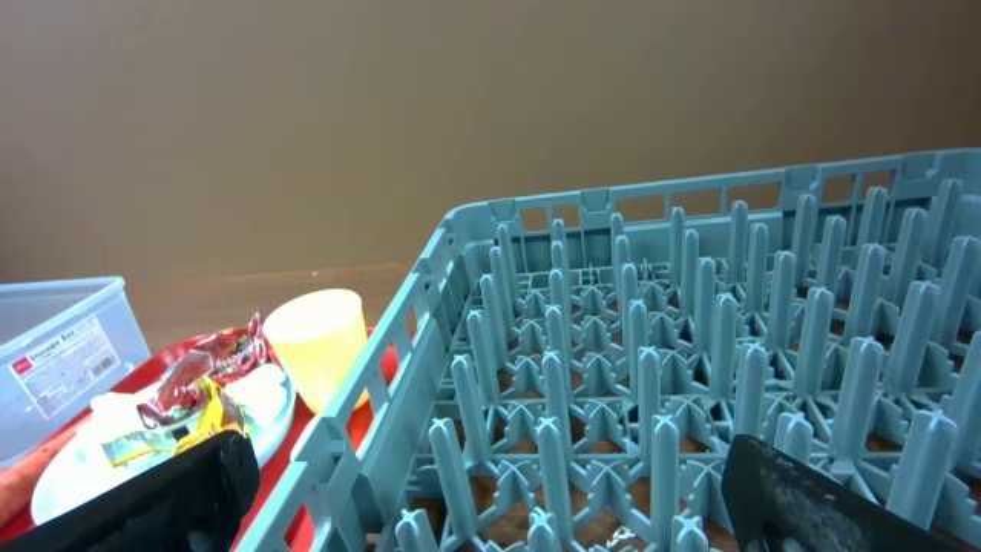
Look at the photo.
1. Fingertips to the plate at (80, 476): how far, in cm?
42 centimeters
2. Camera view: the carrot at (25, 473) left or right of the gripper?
left
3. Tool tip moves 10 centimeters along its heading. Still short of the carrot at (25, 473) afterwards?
yep
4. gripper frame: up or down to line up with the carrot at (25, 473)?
down
